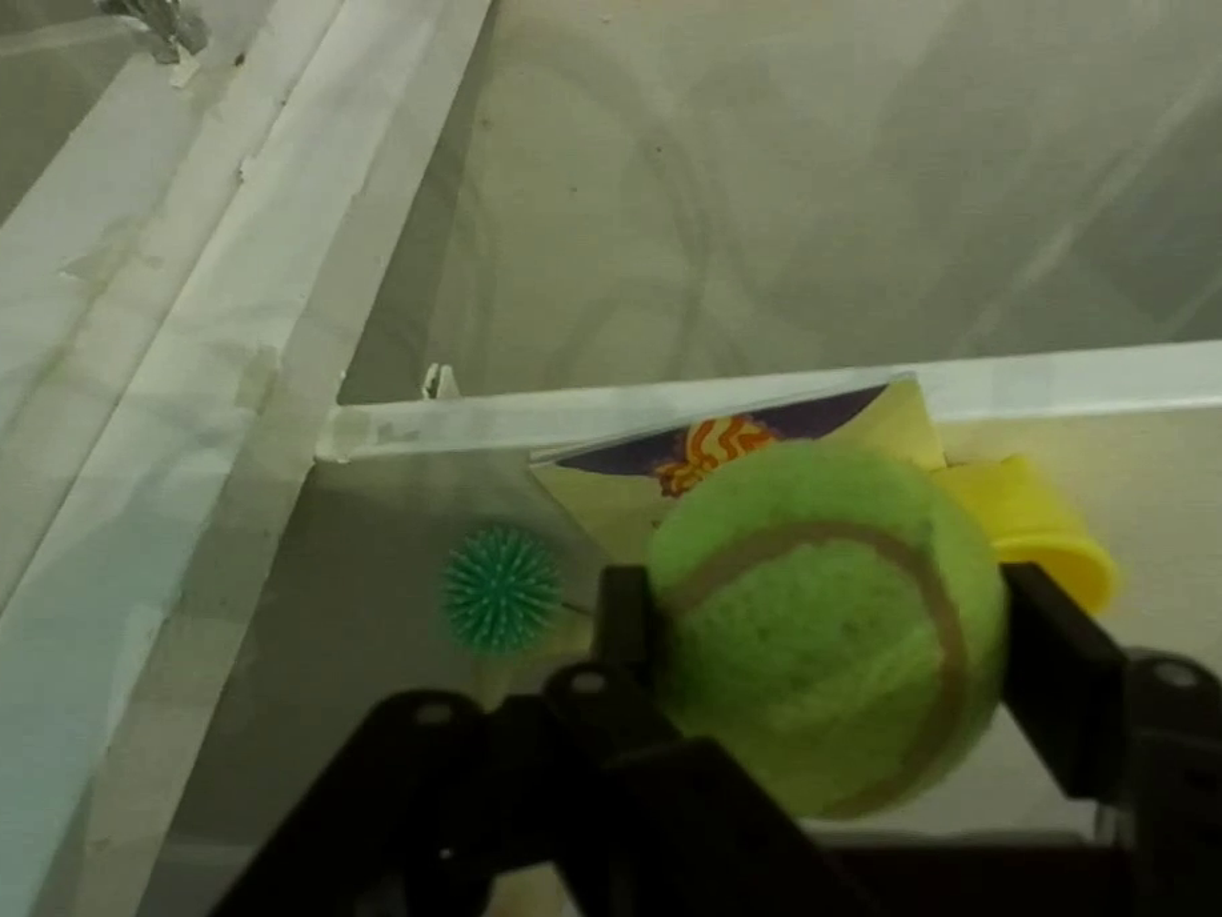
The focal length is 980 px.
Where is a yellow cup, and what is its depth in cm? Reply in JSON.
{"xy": [1034, 528], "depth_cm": 21.7}
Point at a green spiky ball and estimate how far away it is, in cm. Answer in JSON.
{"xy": [501, 571], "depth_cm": 28.6}
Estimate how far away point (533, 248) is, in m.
0.565
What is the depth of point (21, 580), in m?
0.234
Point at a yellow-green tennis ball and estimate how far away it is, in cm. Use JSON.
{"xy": [821, 561], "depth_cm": 15.2}
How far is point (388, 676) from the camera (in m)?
0.385
